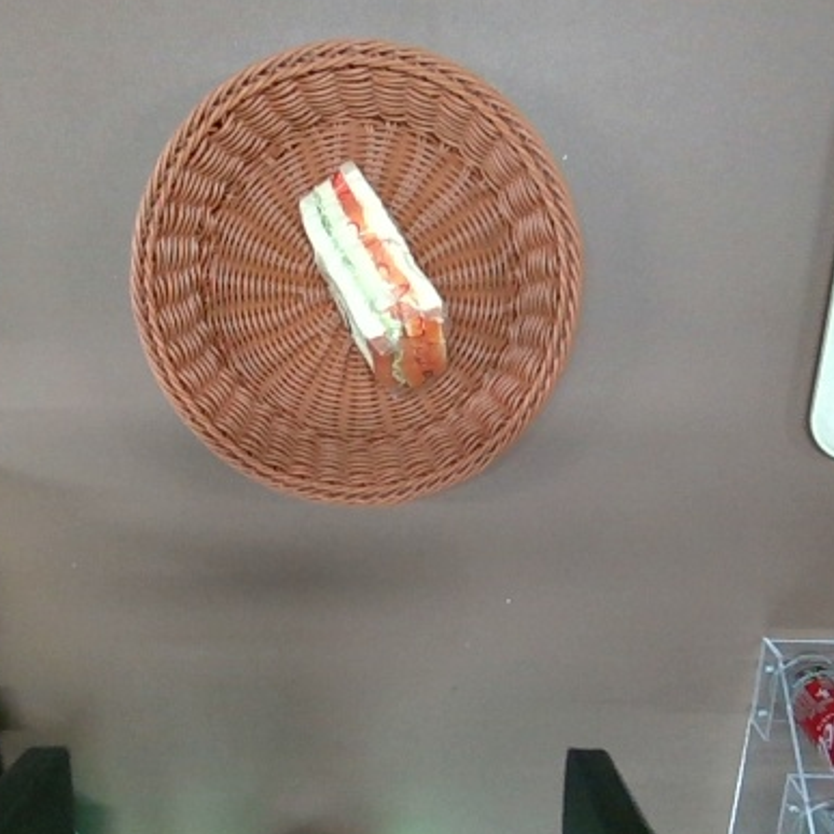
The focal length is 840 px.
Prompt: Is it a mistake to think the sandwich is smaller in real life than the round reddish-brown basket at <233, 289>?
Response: no

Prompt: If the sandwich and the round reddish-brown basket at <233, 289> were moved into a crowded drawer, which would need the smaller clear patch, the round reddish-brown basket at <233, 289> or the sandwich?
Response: the sandwich

